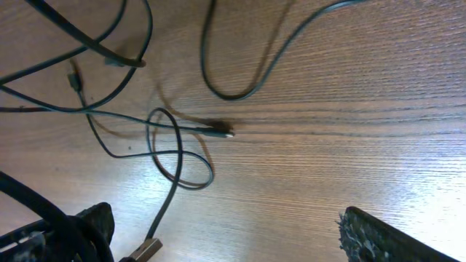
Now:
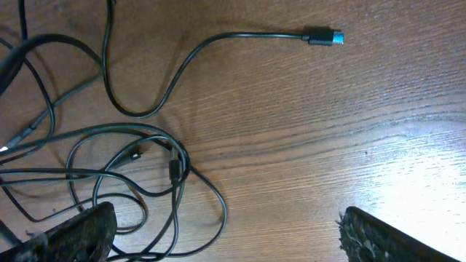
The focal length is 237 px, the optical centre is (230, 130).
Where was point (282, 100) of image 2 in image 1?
[405, 66]
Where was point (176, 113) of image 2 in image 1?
[274, 67]
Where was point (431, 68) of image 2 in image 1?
out of view
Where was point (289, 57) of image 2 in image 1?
[432, 14]
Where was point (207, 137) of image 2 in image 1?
[303, 97]
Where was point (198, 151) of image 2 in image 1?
[288, 110]
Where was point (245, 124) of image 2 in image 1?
[351, 89]
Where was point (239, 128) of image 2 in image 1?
[342, 92]
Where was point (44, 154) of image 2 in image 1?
[130, 93]
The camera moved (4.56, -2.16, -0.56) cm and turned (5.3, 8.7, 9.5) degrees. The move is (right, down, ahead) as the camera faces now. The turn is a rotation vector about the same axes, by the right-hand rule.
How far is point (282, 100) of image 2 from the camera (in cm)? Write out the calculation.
Same point in image 1: (405, 66)
Lens distortion: small
With the camera's turn undone = (405, 66) rotated by (-5.3, -8.7, -9.5) degrees = (342, 71)
Shift in x = 342 - 282 = 60 px
Pixels from centre = 342 - 230 = 112 px
Depth = (focal length · move right - pixels from centre · move ahead) / shift = (237 · 4.56 - 112 · (-0.56)) / 60 = (1080.72 - (-62.72)) / 60 = 1143.44 / 60 = 19.1 cm
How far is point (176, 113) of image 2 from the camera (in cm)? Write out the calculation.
Same point in image 1: (274, 67)
Lens distortion: small
With the camera's turn undone = (274, 67) rotated by (-5.3, -8.7, -9.5) degrees = (228, 87)
Shift in x = 228 - 176 = 52 px
Pixels from centre = 228 - 230 = -2 px
Depth = (focal length · move right - pixels from centre · move ahead) / shift = (237 · 4.56 - (-2) · (-0.56)) / 52 = (1080.72 - 1.12) / 52 = 1079.6 / 52 = 20.8 cm
